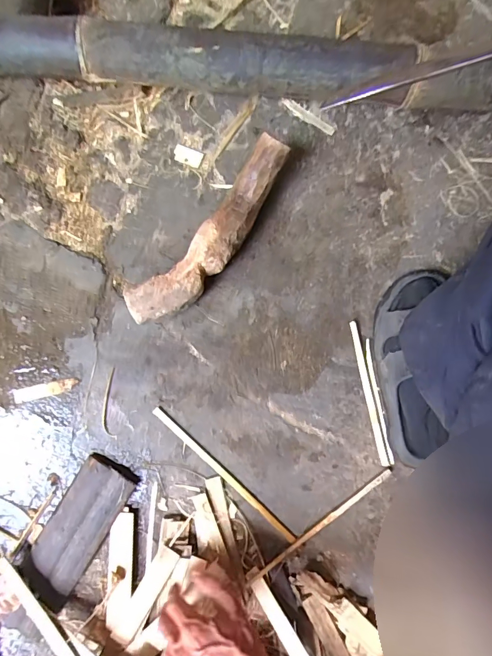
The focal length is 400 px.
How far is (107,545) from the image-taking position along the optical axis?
20.66 inches

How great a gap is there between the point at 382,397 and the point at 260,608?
0.32m

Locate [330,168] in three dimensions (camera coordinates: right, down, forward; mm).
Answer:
(121, -227, 564)

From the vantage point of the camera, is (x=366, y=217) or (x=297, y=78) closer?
(x=297, y=78)

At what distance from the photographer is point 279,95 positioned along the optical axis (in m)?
0.53

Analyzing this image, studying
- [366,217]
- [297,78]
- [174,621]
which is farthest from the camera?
[366,217]

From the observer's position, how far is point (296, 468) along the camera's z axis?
533mm

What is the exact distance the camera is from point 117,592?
501 millimetres

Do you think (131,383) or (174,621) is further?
(131,383)

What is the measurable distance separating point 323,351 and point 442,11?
51.3 centimetres

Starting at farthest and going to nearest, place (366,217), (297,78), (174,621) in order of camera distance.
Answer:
(366,217), (297,78), (174,621)

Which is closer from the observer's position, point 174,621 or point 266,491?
point 174,621

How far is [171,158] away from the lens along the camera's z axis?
1.844ft

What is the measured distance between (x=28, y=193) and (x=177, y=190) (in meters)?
0.21

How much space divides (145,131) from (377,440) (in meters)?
0.54

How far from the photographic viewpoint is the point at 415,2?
0.56 meters

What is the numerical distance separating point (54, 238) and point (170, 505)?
403 mm

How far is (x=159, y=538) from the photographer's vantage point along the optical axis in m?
0.51

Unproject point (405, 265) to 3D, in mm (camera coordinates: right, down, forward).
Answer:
(223, -87, 551)

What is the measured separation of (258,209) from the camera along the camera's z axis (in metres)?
0.51

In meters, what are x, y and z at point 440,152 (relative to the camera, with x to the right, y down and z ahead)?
(0.272, -0.246, 0.554)

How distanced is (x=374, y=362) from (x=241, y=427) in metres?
0.20

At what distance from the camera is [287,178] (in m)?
0.57
